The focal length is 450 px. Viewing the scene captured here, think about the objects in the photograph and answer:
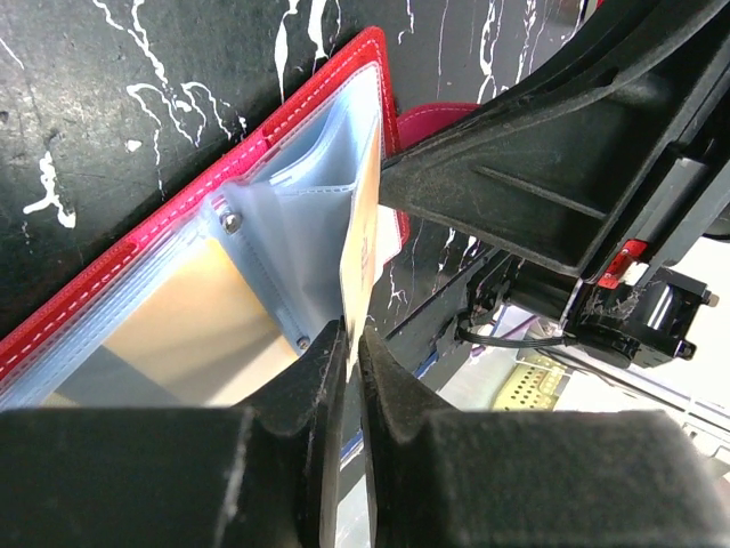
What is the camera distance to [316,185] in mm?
131

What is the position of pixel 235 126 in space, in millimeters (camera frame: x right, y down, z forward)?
(-32, -40, 118)

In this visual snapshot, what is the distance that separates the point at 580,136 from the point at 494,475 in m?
0.14

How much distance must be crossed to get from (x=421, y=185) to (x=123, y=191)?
0.314 ft

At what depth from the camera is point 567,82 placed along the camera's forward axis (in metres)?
0.14

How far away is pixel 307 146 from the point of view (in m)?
0.13

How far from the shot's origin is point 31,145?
0.08 m

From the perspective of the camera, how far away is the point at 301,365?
0.338 feet

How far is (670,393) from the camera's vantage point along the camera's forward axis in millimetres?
621

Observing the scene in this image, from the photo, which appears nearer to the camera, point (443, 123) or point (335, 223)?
point (335, 223)

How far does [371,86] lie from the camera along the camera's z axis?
144mm

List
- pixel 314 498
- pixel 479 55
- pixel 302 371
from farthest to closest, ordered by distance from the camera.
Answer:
pixel 479 55 → pixel 302 371 → pixel 314 498

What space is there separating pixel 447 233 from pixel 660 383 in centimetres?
54.2

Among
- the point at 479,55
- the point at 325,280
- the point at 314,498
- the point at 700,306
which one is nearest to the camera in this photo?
the point at 314,498

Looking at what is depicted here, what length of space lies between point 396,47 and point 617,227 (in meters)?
0.10

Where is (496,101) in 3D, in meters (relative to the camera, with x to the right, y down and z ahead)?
(0.050, -0.064, 0.160)

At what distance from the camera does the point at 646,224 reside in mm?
147

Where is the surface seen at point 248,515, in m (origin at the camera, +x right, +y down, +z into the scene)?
(-0.010, 0.021, 0.040)

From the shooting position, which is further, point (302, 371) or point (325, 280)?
point (325, 280)

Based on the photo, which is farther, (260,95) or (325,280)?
(325,280)

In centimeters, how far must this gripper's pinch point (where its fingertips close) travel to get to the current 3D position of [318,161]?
5.7

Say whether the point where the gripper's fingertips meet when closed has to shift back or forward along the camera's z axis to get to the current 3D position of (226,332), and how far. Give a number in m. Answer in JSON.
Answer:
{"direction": "back", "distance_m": 0.023}

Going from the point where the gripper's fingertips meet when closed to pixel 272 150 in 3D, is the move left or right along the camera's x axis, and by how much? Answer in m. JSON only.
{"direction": "left", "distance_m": 0.022}

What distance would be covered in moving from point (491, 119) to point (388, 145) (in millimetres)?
39

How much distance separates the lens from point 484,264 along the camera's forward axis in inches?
14.62

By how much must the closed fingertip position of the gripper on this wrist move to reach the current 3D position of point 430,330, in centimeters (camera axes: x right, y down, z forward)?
(5.6, 2.0, 18.0)
